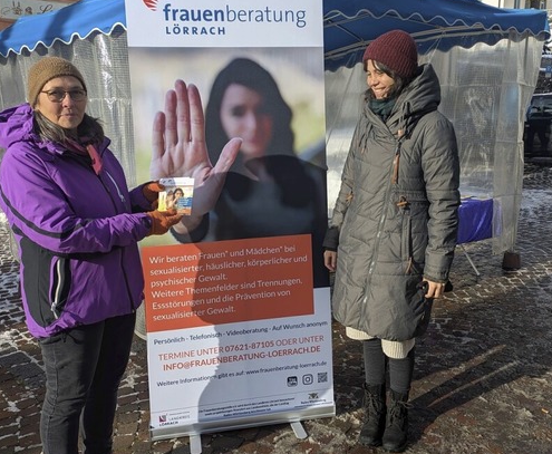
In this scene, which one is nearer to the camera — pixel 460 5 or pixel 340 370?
pixel 340 370

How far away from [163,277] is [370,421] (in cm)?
132

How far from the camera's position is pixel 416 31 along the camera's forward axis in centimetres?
542

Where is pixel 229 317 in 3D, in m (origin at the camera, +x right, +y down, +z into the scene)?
(-0.25, 0.47, 2.99)

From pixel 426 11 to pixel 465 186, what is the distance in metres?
2.34

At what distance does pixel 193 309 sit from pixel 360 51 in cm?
381

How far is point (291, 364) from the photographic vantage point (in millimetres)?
3131

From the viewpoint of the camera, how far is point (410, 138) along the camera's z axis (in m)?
2.60

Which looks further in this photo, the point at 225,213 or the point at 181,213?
the point at 225,213

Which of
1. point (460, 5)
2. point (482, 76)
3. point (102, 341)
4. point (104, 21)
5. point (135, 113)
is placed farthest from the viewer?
point (482, 76)

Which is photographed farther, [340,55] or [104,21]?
[340,55]

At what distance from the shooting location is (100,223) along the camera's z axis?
2.08m

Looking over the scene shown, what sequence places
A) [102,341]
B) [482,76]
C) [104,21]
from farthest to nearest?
[482,76], [104,21], [102,341]

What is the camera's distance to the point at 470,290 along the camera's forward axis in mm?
5507

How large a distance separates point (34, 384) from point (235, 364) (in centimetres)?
151

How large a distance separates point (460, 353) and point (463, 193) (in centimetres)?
270

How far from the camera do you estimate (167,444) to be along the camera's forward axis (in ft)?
9.92

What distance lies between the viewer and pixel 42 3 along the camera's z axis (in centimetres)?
1625

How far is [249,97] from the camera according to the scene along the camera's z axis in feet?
9.51

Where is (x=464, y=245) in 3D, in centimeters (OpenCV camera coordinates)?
(233, 23, 715)

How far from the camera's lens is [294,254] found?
10.1 ft

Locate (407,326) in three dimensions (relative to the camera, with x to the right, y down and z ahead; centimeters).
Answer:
(62, 47, 271)

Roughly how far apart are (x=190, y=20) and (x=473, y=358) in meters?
2.93
